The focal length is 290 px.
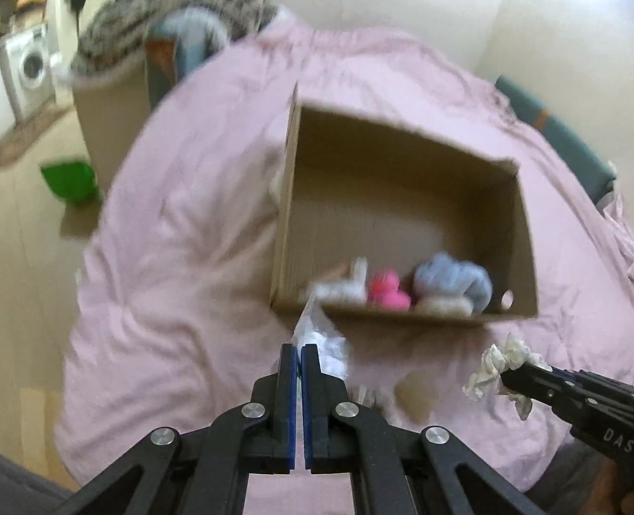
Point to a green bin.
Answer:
(69, 180)

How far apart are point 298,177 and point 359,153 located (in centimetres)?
7.8

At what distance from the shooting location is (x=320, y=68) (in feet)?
2.65

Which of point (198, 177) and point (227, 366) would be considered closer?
point (227, 366)

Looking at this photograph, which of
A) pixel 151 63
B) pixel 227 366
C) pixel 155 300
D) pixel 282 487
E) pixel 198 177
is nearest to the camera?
pixel 282 487

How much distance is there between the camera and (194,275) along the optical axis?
27.8 cm

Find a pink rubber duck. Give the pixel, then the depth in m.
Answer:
(386,292), 0.279 m

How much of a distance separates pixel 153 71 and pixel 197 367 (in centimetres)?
52.7

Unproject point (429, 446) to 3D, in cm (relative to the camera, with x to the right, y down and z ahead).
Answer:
(3.0, 4.8, 6.0)

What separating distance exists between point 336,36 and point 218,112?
1.17 metres

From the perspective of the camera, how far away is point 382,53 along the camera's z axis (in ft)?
3.84

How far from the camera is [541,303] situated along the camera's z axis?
0.37 m

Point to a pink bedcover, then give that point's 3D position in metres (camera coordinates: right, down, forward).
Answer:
(206, 247), at (-0.122, -0.013, 0.308)

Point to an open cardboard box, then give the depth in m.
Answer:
[524, 218], 0.285 m

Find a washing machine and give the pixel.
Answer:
(33, 69)

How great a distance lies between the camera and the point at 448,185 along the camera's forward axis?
35.2 centimetres

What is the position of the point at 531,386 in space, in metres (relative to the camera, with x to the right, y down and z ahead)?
(0.128, 0.073, 0.125)

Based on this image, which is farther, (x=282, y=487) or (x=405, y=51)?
(x=405, y=51)

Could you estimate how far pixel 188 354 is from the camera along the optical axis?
227 millimetres

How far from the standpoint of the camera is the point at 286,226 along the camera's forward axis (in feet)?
0.69

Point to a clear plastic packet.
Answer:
[325,337]

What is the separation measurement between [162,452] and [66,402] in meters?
0.25

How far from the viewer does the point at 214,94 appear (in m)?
0.44
